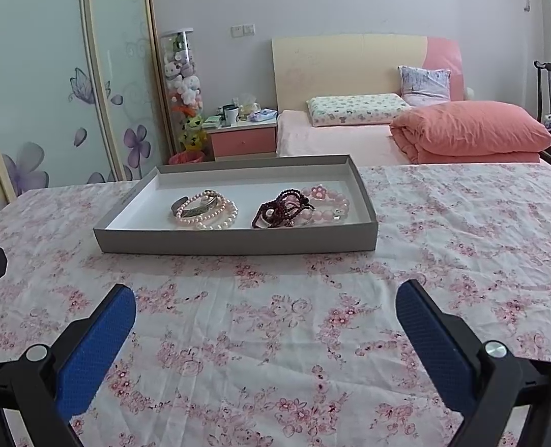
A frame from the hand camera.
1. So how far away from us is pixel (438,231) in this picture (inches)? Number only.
13
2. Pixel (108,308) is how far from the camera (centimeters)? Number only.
9
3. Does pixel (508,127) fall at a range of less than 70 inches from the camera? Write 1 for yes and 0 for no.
1
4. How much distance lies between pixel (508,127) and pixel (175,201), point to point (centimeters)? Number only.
131
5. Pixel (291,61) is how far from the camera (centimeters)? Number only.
201
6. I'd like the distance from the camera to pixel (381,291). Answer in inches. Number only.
11
